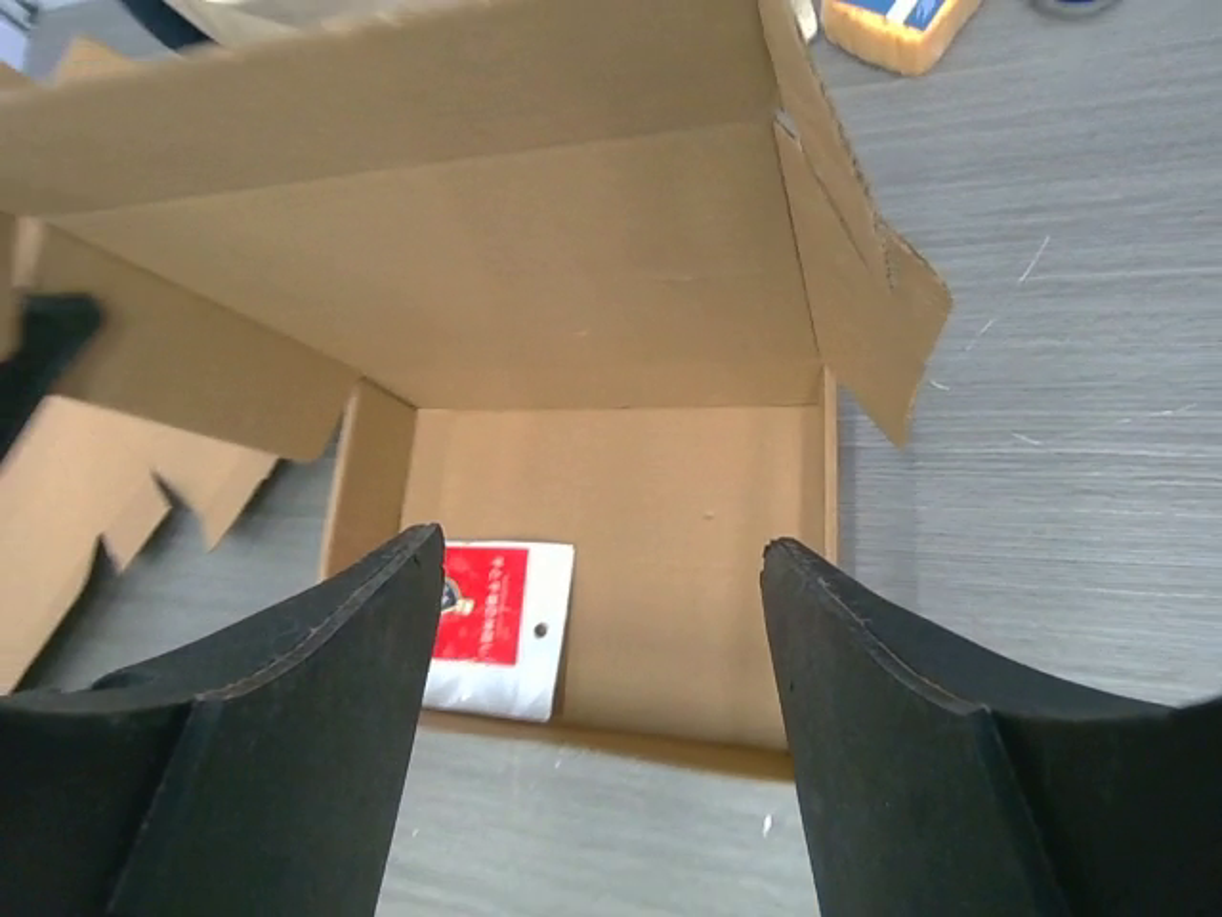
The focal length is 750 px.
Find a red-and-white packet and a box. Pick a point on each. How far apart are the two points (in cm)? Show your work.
Red-and-white packet: pixel (499, 648), depth ≈ 41.1 cm
Box: pixel (575, 256), depth ≈ 24.6 cm
Offset across the image ≈ 17.8 cm
Depth offset = 41.1 − 24.6 = 16.5 cm
Distance = √(offset across the image² + depth offset²) = √(17.8² + 16.5²) = 24.3 cm
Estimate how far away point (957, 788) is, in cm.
6.6
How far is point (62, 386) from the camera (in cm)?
27.3
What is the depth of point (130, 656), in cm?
49.9
